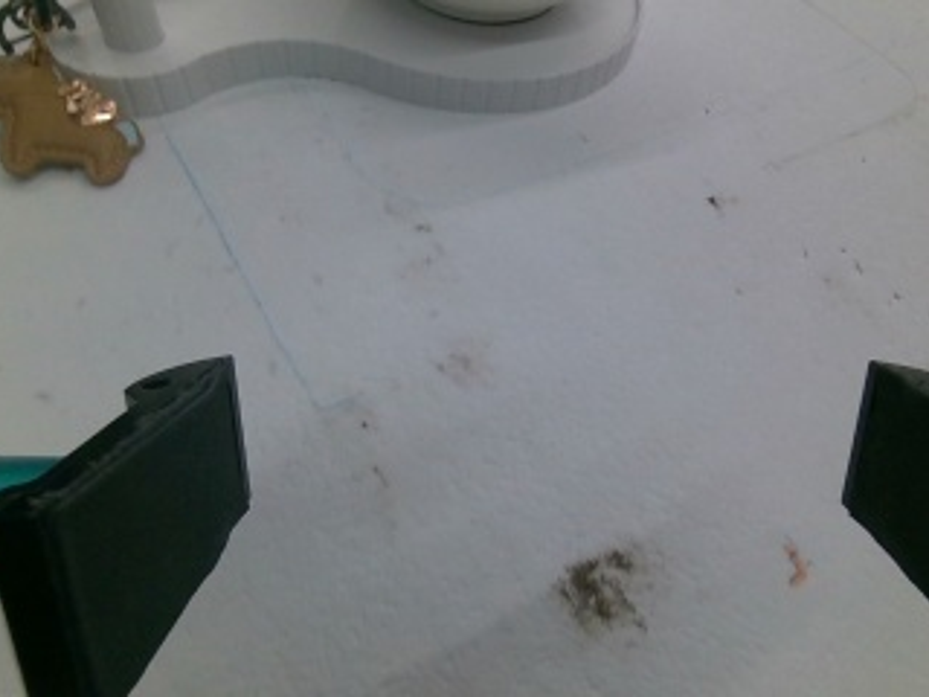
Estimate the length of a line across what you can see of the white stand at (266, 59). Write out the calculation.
Real span ≈ 22.5 cm
Edges: (59, 59), (628, 59)
Span in pixels = 628 − 59 = 569 px
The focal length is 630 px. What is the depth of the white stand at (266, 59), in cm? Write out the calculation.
Depth = focal length × real span / span in pixels = 630 × 22.5 / 569 = 24.9 cm
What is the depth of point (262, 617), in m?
0.147
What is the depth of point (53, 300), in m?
0.185
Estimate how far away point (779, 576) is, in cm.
16.9
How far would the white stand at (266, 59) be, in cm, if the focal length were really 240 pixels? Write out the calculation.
Depth = focal length × real span / span in pixels = 240 × 22.5 / 569 = 9.5 cm
